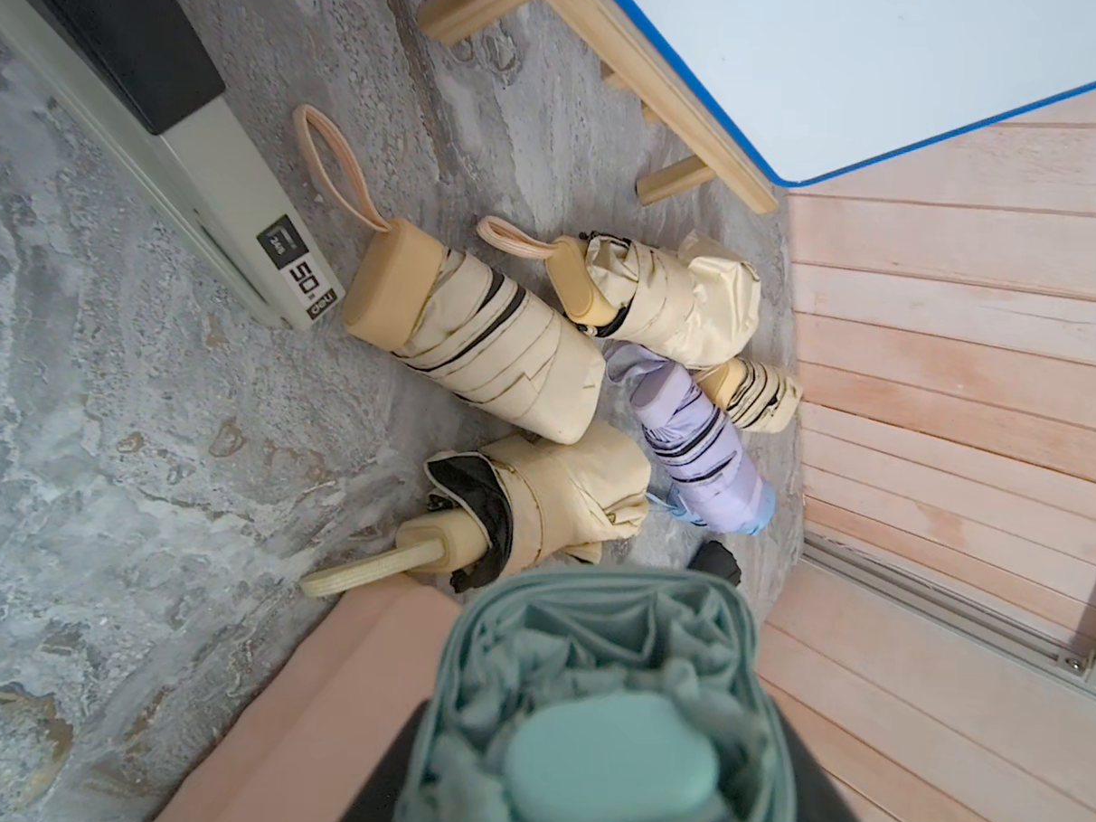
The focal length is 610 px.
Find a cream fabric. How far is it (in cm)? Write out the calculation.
Pixel: (490, 344)
Edge pixels: (478, 405), (541, 300)
Apparent span = sqrt((541 - 478)^2 + (405 - 300)^2) = 122 px
True span ≈ 6.1 cm
Distance from the camera = focal length * true span / apparent span = 610 * 6.1 / 122 = 30.5 cm
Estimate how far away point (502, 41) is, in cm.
30.4
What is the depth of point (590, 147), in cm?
36.9
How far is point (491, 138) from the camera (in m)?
0.314
